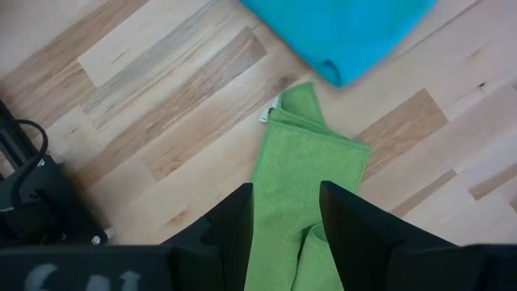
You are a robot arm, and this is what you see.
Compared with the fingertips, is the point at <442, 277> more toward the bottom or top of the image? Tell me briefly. The point at <442, 277> is closer to the bottom edge than the fingertips.
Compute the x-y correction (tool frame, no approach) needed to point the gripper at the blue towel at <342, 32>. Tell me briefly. Shift it 7.6 centimetres right and 7.7 centimetres up.
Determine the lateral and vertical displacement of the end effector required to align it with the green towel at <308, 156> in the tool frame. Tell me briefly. Move the gripper 3.9 centimetres right and 4.7 centimetres down.
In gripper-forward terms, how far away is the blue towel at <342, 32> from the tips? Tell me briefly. 20.8 centimetres from the fingertips.
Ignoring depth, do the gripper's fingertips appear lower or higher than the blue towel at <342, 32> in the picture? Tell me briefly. The gripper's fingertips are lower in the picture.
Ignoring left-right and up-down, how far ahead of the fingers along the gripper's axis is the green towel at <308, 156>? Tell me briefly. That'd be 16.1 centimetres.
